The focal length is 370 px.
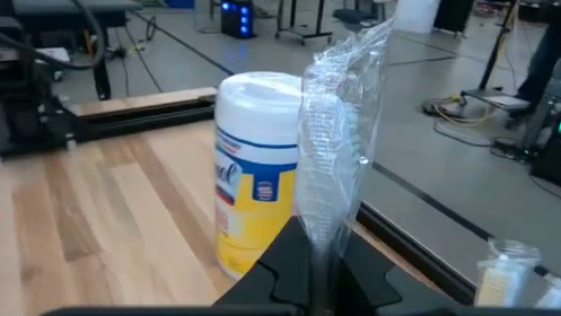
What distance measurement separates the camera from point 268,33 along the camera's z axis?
5406 millimetres

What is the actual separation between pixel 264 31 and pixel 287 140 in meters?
5.49

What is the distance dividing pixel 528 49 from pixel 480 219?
263.4 cm

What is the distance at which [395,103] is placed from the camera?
11.516 ft

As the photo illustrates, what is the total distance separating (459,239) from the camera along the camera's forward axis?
1876 millimetres

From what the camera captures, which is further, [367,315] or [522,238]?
[522,238]

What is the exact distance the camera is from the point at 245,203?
1.144 ft

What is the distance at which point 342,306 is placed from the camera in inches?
3.03

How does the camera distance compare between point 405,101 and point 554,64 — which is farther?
point 405,101

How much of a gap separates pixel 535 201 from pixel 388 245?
7.500ft

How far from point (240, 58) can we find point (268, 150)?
4150 millimetres

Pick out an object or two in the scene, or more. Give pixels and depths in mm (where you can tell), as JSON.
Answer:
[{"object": "clear wrapper", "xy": [336, 123]}, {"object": "wrapped toothbrush", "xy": [323, 230], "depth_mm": 91}]

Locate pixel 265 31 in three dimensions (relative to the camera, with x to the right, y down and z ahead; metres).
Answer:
(-0.217, -1.872, 5.488)

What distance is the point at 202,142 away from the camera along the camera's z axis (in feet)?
2.25

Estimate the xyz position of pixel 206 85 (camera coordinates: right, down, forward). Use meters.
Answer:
(-0.691, -0.673, 3.430)

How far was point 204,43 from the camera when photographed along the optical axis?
4.69 m

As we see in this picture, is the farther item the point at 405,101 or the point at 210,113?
the point at 405,101

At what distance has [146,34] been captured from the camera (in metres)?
4.71
